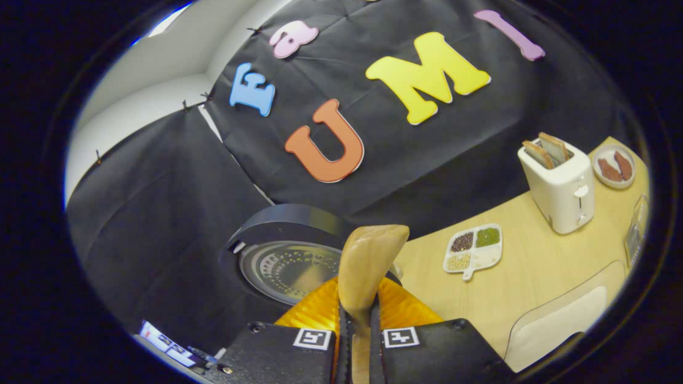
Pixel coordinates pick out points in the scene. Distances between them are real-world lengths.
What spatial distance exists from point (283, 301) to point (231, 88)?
1.063 m

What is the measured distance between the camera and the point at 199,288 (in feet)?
2.025

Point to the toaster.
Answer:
(563, 184)

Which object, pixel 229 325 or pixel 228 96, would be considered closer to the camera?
pixel 229 325

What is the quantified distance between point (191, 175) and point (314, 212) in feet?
2.982

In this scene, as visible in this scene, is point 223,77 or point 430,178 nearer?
point 430,178

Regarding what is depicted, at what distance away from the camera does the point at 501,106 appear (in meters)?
0.413

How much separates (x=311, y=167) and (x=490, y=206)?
2.394 feet

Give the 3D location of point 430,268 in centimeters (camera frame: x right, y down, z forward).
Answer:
(26.0, 25.4, 49.7)

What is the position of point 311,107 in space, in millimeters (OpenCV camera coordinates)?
(-121, -369, 693)

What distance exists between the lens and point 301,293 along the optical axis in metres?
0.256

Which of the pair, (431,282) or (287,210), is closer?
(287,210)

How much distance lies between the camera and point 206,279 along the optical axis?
0.654m

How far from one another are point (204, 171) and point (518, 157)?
1309 mm

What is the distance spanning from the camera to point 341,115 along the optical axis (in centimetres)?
66.4

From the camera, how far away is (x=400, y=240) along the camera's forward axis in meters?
0.097

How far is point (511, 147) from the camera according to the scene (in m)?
0.451

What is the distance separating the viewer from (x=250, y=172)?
90.1 centimetres
